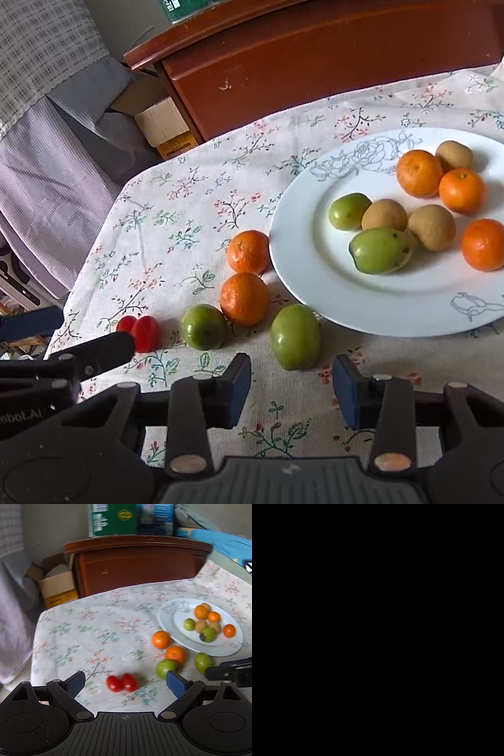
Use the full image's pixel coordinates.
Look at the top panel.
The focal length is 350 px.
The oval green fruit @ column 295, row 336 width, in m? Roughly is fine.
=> 0.03 metres
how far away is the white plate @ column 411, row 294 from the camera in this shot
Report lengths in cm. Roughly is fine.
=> 18 centimetres
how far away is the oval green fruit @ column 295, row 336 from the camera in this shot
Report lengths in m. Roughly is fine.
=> 0.18 metres
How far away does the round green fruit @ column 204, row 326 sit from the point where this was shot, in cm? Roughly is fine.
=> 20 centimetres
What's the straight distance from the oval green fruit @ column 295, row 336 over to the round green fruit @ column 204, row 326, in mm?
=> 59 millimetres
